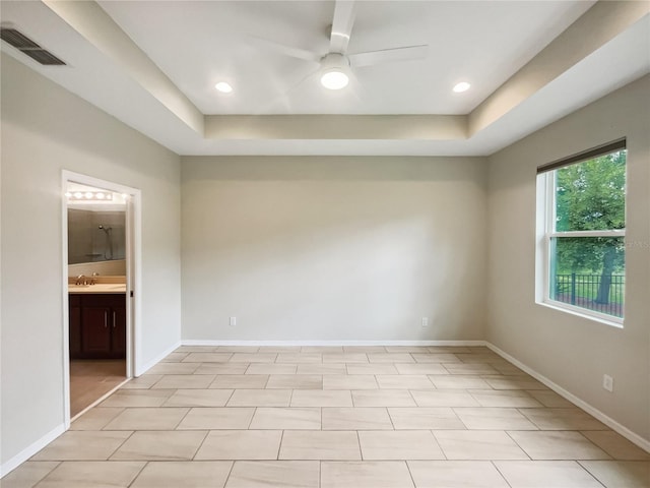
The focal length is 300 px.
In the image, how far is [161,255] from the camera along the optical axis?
381cm

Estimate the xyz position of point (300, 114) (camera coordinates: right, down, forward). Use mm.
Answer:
(-288, -1497, 3480)

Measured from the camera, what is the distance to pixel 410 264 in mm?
4285

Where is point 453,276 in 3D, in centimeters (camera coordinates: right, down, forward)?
(183, 46, 430)

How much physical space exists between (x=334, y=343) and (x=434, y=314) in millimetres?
1478

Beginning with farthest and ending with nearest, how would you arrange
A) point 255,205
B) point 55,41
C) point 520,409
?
point 255,205 → point 520,409 → point 55,41

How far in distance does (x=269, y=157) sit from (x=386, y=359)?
313cm

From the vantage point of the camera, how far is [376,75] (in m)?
2.65

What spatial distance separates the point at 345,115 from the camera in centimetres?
349

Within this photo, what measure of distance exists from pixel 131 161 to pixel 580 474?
15.0 feet

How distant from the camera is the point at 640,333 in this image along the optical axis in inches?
86.5

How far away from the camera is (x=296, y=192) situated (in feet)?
14.0

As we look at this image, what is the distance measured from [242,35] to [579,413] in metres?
4.09

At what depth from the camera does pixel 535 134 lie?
10.8 ft

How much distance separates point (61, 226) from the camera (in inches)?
90.6

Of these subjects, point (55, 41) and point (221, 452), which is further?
point (221, 452)

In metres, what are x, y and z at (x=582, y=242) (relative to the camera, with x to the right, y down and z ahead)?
(2.45, -0.01, 2.86)

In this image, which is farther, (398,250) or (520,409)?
(398,250)

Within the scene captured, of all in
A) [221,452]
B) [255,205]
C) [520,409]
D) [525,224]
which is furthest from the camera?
[255,205]

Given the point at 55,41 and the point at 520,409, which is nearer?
the point at 55,41

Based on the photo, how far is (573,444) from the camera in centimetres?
222

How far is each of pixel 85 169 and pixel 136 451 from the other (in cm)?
227

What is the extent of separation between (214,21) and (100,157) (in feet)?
5.43
